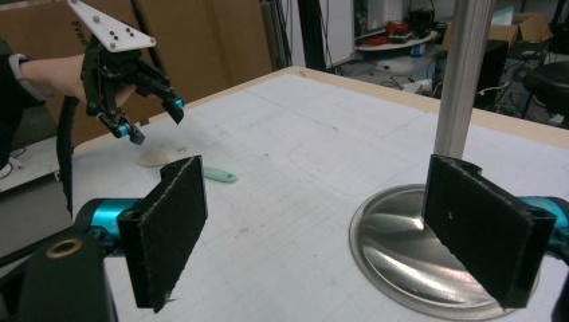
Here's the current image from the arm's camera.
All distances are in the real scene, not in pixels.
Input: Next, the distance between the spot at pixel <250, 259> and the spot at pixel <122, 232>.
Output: 223 mm
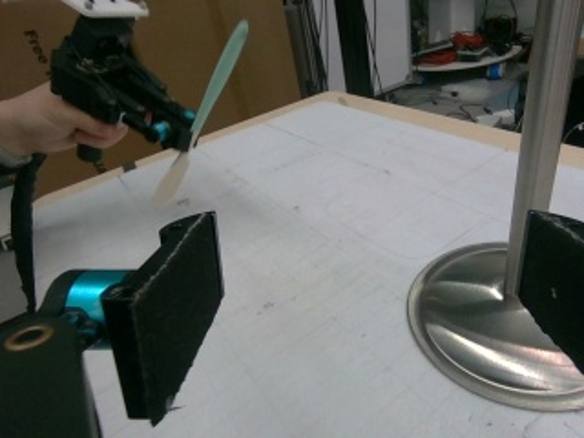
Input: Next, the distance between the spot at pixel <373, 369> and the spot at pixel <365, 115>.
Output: 486 mm
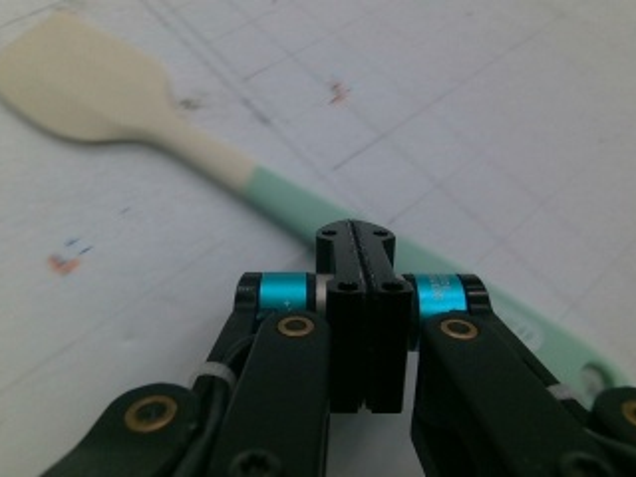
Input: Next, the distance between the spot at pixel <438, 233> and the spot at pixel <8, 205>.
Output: 122 mm
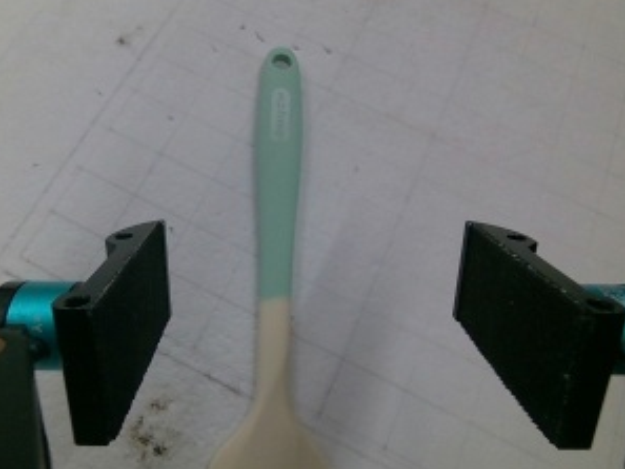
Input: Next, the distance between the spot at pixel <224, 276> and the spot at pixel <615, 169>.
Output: 169 mm
